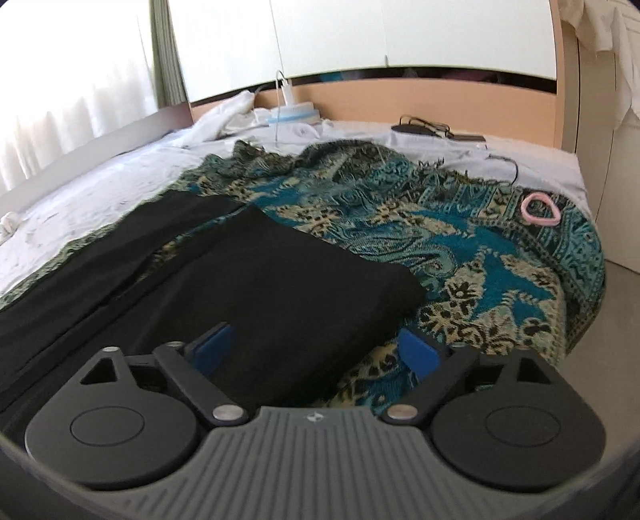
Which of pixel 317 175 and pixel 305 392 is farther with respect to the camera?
pixel 317 175

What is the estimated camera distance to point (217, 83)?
41.09 inches

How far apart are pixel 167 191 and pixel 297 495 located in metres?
0.524

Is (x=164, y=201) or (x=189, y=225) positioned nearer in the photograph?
(x=189, y=225)

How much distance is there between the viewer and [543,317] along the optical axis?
152 mm

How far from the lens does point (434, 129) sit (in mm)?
563

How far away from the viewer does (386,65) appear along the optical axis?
1.918 feet

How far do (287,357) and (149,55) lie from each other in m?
1.726

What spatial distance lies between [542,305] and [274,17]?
0.964 m

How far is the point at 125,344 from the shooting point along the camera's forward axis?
0.195 metres

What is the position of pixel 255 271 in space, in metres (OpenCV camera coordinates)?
(-0.049, 0.013, 0.240)

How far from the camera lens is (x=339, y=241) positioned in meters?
0.256

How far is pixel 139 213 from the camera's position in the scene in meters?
0.419

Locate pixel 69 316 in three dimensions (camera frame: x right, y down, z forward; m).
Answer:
(-0.263, 0.066, 0.234)

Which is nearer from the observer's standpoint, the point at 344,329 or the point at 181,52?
the point at 344,329

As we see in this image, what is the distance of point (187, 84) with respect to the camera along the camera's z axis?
1.218 meters

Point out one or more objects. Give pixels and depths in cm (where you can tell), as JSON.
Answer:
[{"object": "pink ring", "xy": [539, 209]}, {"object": "blanket", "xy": [480, 248], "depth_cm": 21.2}]

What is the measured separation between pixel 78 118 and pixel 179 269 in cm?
147.7
